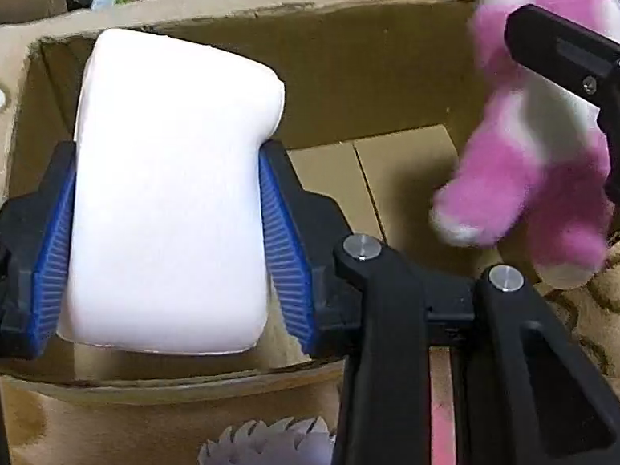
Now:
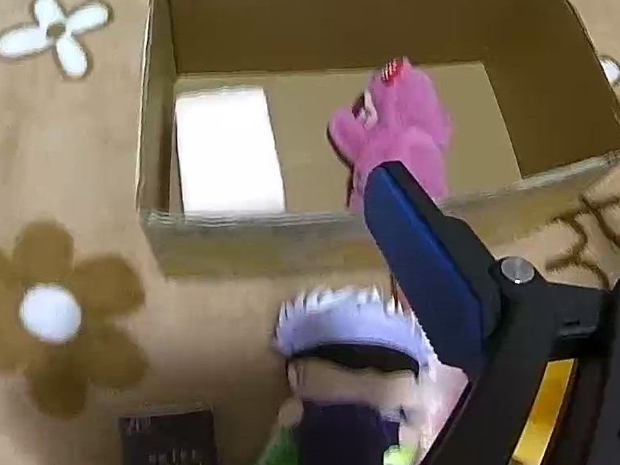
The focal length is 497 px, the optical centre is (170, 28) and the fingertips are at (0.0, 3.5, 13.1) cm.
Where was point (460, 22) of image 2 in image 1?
[410, 81]
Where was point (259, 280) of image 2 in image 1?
[178, 408]
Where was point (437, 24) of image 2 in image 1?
[383, 87]
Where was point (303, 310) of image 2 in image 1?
[229, 447]
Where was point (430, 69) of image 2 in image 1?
[380, 138]
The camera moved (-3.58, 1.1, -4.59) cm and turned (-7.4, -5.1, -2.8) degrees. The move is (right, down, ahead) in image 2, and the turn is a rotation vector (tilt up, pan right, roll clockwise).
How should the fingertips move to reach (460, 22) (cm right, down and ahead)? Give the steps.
Same point in image 1: (410, 81)
Lens distortion: too large to triangulate
Depth ≈ 28.9 cm
Right of the camera ≈ 19.3 cm
Down from the camera ≈ -0.5 cm
From the fingertips = (right, down, depth) - fingertips = (19.3, -0.5, 28.9) - (0.0, 3.5, 13.1) = (19.3, -4.0, 15.8) cm
If I closed now, would that point be between the fingertips? no
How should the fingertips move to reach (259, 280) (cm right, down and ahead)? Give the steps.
Same point in image 1: (178, 408)
Lens distortion: too large to triangulate
Depth ≈ 24.6 cm
Right of the camera ≈ 4.9 cm
Down from the camera ≈ 13.9 cm
From the fingertips = (right, down, depth) - fingertips = (4.9, 13.9, 24.6) - (0.0, 3.5, 13.1) = (4.9, 10.4, 11.5) cm
If I closed now, would that point be between the fingertips? no
